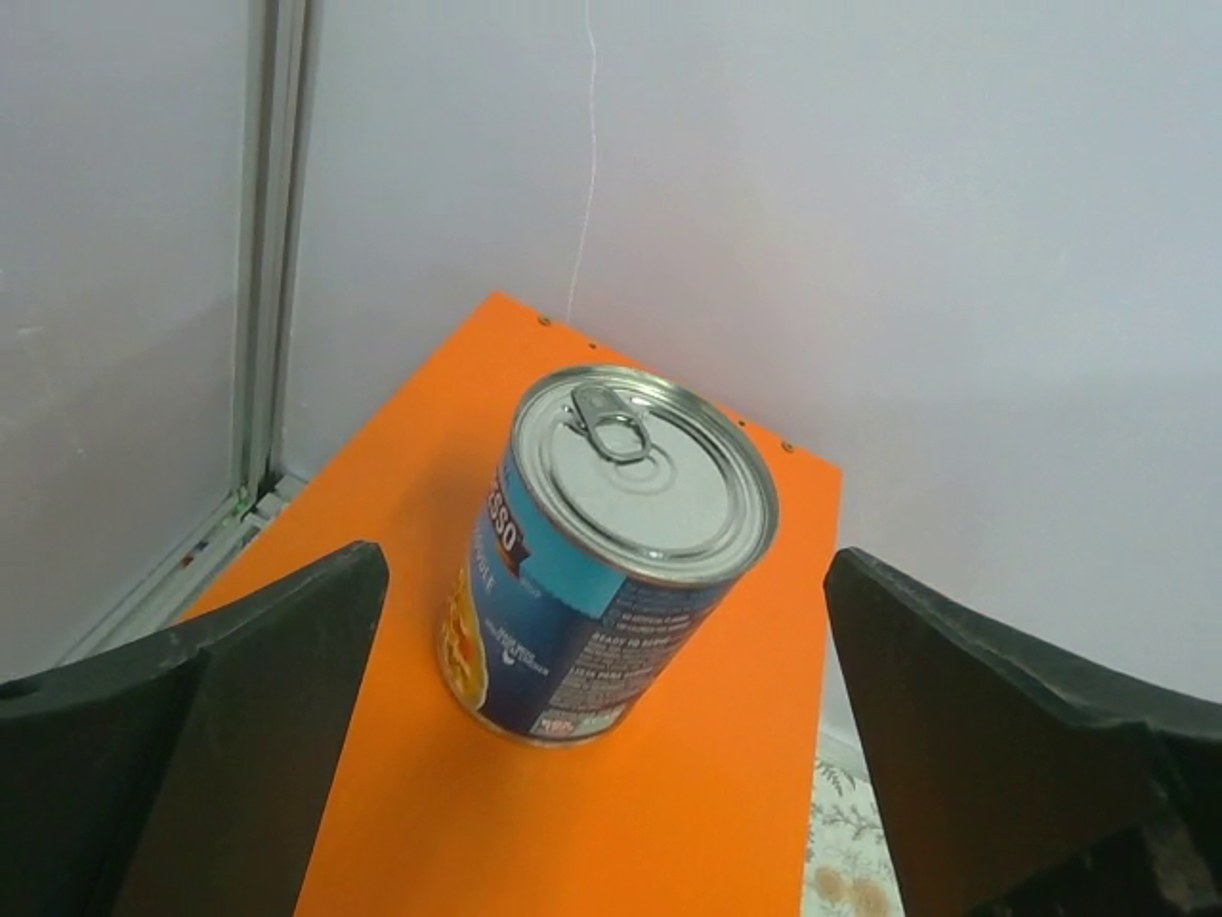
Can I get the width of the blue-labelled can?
~2.9 in.
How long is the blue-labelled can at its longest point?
~5.2 in.
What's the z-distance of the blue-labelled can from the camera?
~8.3 in.
